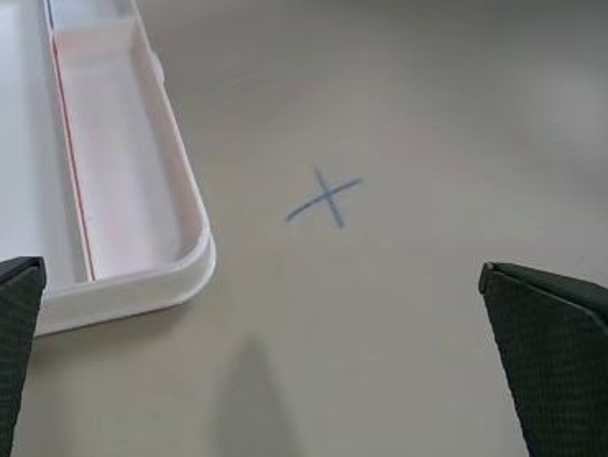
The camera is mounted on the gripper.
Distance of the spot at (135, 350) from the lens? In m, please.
Somewhere near 0.179 meters.

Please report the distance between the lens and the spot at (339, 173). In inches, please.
That's 9.2 inches.

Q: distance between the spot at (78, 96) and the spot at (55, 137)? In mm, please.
roughly 23 millimeters

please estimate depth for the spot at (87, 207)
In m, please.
I'd say 0.211 meters.

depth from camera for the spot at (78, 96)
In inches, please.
9.6 inches or so.

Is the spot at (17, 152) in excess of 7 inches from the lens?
yes

